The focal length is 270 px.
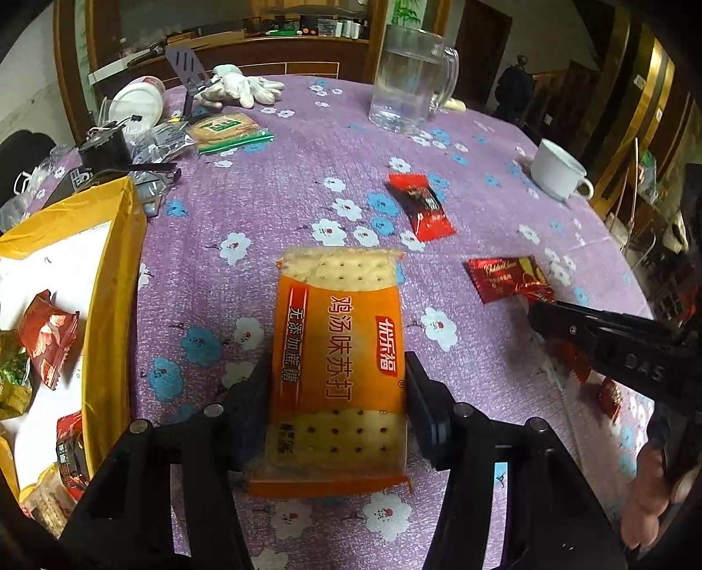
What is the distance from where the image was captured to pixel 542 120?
1.972m

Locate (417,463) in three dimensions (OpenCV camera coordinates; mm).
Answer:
(38, 84, 105)

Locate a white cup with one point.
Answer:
[560,169]

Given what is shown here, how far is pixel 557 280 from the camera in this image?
0.187 m

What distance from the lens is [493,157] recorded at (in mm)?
311

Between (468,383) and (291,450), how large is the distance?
3.99 inches

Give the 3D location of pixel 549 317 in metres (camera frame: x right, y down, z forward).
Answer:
(0.127, 0.018, 0.125)

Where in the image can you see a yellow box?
(114, 285)

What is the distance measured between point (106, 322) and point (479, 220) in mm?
280

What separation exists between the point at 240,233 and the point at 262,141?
142mm

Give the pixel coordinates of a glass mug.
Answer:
[413,75]

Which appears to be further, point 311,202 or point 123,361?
point 311,202

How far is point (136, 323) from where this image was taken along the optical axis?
11.1 cm

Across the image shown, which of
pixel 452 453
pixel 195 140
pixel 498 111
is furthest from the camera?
pixel 498 111

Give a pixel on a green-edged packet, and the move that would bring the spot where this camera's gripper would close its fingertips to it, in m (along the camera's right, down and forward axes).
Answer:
[228,130], offset (-0.116, -0.202, 0.105)

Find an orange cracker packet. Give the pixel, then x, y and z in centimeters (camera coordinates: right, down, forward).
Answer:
(338, 351), at (0.0, 2.5, 10.2)

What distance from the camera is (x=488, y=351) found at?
14.3 centimetres

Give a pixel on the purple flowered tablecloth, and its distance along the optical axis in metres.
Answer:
[307,197], 0.198 metres

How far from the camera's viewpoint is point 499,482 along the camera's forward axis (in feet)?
0.319

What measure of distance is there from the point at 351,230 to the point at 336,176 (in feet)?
0.231

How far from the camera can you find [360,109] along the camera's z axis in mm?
336

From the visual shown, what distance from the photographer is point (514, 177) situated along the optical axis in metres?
0.289

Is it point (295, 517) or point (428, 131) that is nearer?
point (295, 517)
